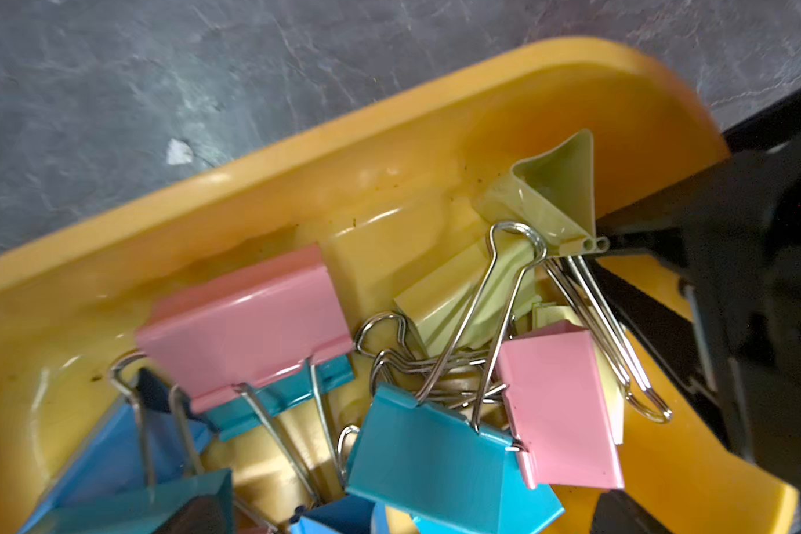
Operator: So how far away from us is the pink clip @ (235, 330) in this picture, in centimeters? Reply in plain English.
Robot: The distance from the camera to the pink clip @ (235, 330) is 10.4 centimeters.
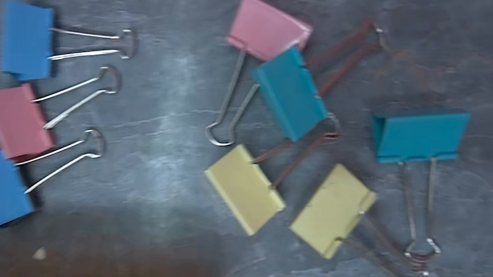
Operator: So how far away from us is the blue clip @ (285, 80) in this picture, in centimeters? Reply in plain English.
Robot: The distance from the camera to the blue clip @ (285, 80) is 21.9 centimeters.
